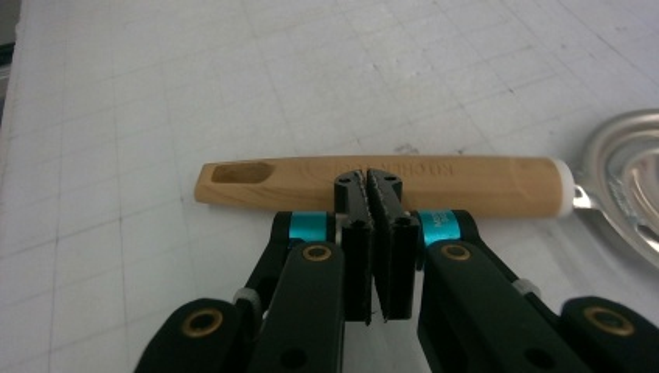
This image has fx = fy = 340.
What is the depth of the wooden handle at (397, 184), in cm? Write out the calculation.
Actual size ≈ 12.2 cm
Edges: (198, 181), (572, 188)
Apparent size = √((572 − 198)² + (188 − 181)²) = 374 px
Depth = focal length × actual size / apparent size = 340 × 12.2 / 374 = 11.1 cm
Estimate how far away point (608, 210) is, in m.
0.115
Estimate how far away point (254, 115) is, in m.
0.146
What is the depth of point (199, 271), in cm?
11.4
